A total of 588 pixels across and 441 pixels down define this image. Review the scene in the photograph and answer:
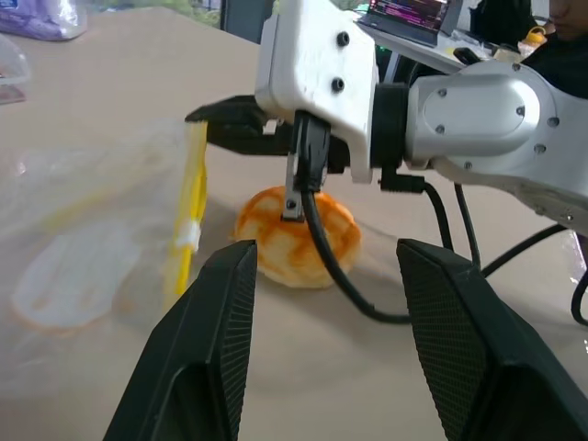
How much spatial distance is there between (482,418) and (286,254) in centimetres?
16.7

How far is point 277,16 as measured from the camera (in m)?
0.147

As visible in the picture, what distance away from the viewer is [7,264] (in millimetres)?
192

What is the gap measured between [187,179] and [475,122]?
0.143 metres

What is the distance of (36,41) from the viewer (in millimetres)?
420

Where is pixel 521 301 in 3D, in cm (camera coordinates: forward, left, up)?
(27.5, -17.3, -6.2)

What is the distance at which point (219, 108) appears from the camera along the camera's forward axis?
212 mm

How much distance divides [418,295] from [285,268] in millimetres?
143

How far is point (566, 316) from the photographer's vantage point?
10.82 inches

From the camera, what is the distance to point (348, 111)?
0.156m

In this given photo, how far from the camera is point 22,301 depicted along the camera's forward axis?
180 mm

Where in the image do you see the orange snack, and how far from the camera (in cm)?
(267, 234), 22.9 cm

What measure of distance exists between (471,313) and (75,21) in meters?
0.535

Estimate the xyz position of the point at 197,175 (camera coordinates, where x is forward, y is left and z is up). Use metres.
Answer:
(0.186, 0.050, 0.023)

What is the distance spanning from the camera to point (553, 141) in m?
0.169

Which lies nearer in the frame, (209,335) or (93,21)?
(209,335)

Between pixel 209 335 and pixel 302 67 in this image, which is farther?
pixel 302 67

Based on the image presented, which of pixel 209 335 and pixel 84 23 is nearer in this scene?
pixel 209 335
